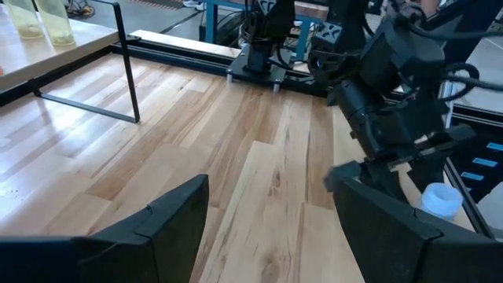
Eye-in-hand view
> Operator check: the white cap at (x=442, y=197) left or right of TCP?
right
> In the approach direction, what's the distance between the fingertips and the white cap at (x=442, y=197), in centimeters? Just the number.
14.2
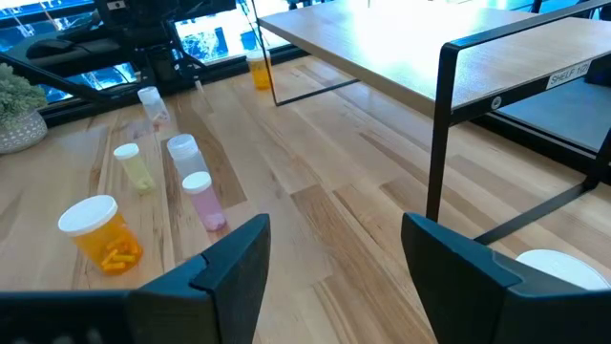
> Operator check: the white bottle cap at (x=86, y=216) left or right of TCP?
left
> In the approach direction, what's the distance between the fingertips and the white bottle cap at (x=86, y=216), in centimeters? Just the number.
13.8
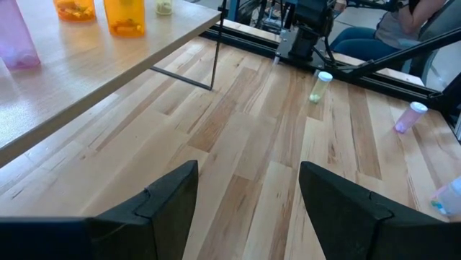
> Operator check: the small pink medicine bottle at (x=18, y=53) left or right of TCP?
left
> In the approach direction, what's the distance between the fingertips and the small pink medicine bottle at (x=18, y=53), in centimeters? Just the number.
9.3
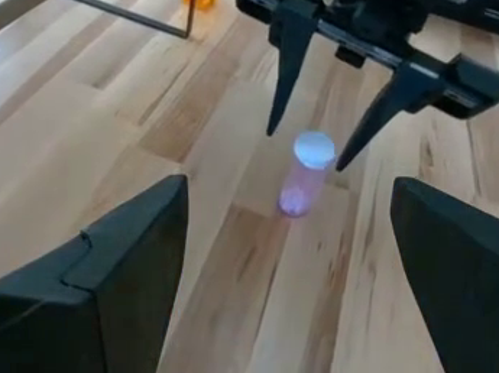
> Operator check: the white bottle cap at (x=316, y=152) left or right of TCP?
right
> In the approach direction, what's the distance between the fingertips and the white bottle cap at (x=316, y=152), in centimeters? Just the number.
17.0
